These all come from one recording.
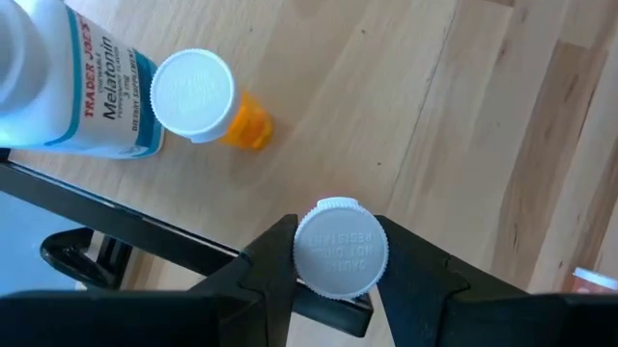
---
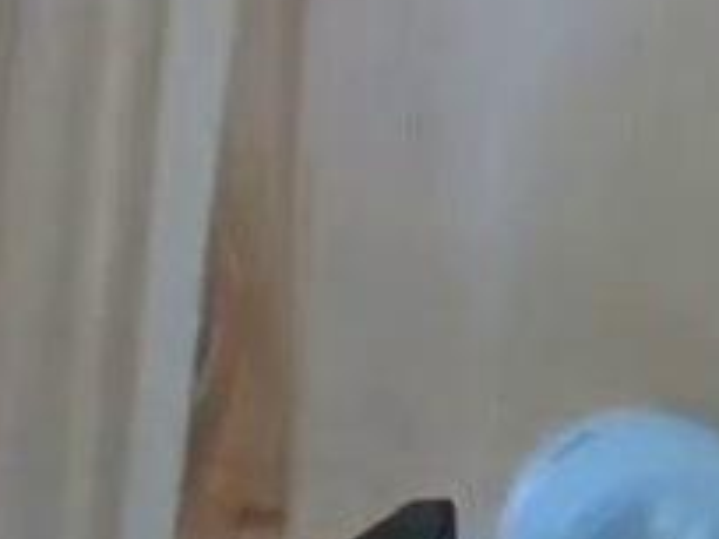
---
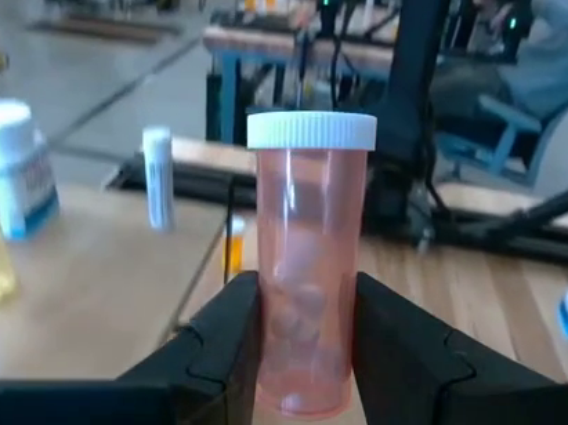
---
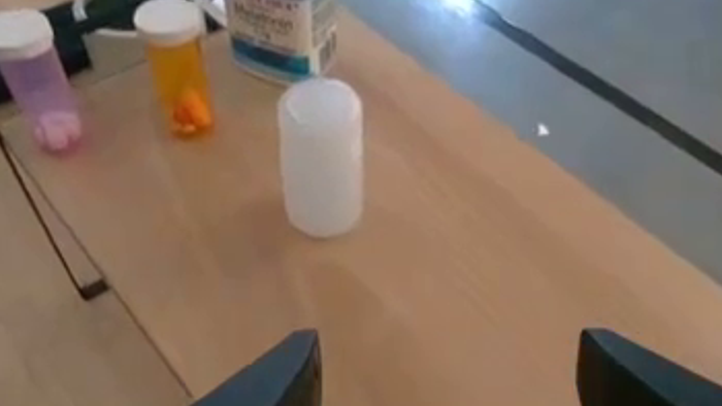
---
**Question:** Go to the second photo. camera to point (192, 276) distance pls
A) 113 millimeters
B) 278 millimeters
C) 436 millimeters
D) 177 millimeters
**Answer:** D

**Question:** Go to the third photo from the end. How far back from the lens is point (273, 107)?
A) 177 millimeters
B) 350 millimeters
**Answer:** A

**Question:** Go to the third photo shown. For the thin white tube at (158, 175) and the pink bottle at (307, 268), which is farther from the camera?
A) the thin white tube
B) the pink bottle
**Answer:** A

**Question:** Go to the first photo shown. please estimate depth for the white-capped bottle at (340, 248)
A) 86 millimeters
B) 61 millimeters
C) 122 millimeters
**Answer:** A

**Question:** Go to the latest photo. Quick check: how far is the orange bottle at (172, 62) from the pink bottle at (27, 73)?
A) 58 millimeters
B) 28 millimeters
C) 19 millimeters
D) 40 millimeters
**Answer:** A

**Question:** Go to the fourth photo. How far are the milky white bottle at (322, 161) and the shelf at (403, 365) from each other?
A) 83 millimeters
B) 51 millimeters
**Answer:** A

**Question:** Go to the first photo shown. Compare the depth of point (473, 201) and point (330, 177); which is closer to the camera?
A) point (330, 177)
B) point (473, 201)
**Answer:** A

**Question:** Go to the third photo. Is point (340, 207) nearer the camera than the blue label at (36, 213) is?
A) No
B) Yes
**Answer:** B

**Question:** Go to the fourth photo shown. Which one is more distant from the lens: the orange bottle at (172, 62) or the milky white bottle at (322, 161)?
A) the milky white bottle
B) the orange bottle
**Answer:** B

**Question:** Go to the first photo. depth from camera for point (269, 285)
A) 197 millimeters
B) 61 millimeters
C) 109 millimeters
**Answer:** B

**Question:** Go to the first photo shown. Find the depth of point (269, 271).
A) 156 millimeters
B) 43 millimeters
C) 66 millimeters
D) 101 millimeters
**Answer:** C

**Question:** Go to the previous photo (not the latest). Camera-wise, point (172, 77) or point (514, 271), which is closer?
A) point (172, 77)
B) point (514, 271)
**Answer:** B

